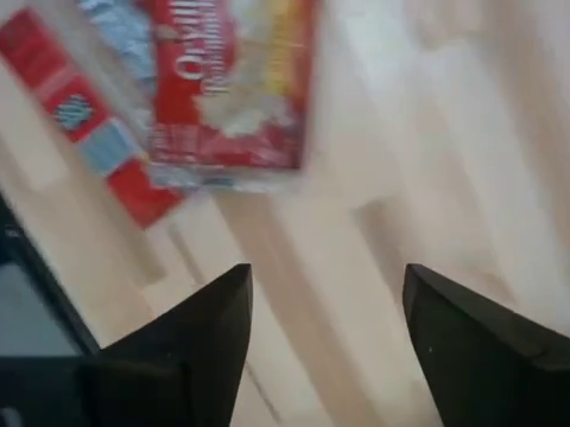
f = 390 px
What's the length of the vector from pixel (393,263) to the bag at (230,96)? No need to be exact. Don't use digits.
Seventeen centimetres.
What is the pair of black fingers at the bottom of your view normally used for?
gripping objects
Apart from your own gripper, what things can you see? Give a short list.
red popcorn bag, red and clear packaging, wooden surface
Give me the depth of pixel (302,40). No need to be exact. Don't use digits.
Twenty-five centimetres.
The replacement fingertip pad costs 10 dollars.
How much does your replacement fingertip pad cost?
10 dollars
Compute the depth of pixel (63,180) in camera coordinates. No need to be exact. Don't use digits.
Twenty-eight centimetres.
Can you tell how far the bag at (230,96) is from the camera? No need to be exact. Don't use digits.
Twenty-five centimetres.
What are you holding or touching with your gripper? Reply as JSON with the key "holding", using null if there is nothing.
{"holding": null}
